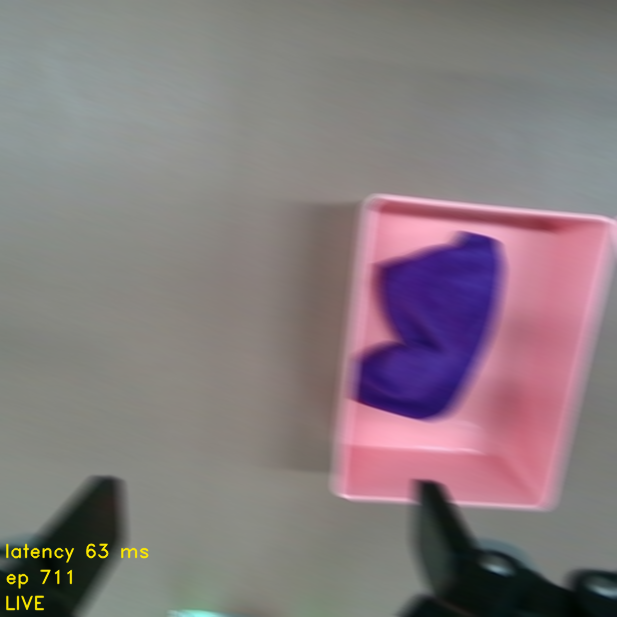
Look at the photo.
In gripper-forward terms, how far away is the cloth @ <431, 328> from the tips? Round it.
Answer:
about 0.38 metres
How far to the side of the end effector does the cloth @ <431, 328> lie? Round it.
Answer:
right by 0.15 metres
